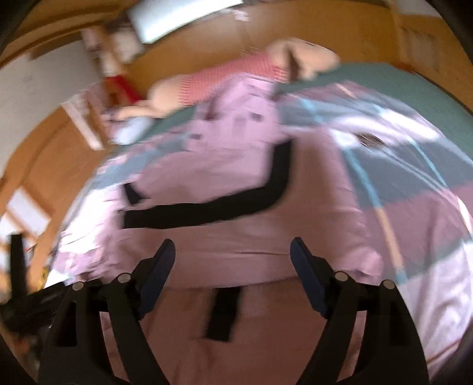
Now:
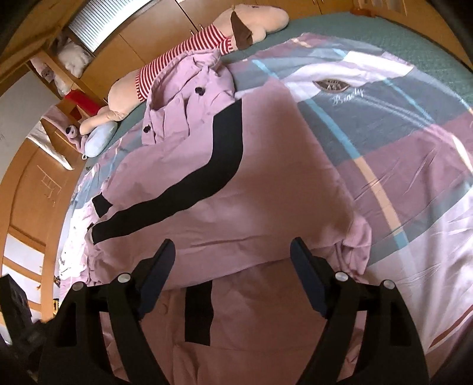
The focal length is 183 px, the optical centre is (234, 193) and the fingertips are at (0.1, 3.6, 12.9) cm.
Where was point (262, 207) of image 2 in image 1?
[297, 232]
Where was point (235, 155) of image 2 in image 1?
[280, 184]
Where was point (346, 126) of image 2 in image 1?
[374, 178]
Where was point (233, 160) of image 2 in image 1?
[278, 188]
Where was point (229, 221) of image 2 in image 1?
[267, 238]
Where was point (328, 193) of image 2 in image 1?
[351, 231]
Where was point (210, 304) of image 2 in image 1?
[237, 306]
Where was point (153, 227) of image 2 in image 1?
[194, 229]
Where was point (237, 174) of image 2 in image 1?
[279, 201]
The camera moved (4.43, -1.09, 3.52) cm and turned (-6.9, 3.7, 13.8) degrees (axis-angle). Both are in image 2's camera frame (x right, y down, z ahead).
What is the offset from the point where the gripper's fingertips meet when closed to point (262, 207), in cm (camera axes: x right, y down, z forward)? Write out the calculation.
Same point in image 1: (297, 232)
Lens distortion: too large to triangulate
Depth by eye ≈ 18.0 cm
Right of the camera = (x − centre x) × depth / focal length = (262 − 234) × 18.0 / 183 = 2.8 cm
Down from the camera = (y − centre y) × depth / focal length = (207 − 193) × 18.0 / 183 = 1.4 cm
From the fingertips = (right, down, depth) − fingertips = (2.8, 1.4, 18.0) − (0.1, 3.6, 12.9) = (2.7, -2.2, 5.1) cm
Between the fingers? no
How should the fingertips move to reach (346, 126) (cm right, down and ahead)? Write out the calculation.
Same point in image 1: (374, 178)
Lens distortion: too large to triangulate
Depth by eye ≈ 21.6 cm
Right of the camera ≈ 16.4 cm
Down from the camera ≈ -9.8 cm
From the fingertips = (right, down, depth) − fingertips = (16.4, -9.8, 21.6) − (0.1, 3.6, 12.9) = (16.3, -13.4, 8.7) cm
Between the fingers? no
